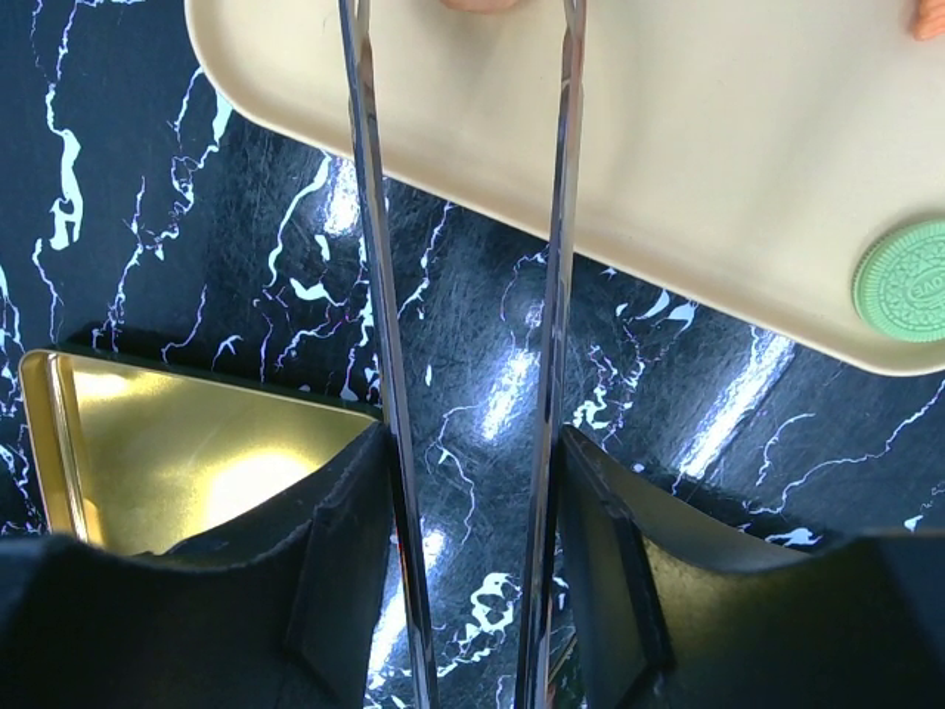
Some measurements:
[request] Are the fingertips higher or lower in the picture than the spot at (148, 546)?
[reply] Higher.
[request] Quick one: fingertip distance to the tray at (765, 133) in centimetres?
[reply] 14.8 centimetres.
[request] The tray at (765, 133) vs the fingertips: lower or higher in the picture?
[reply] Higher.
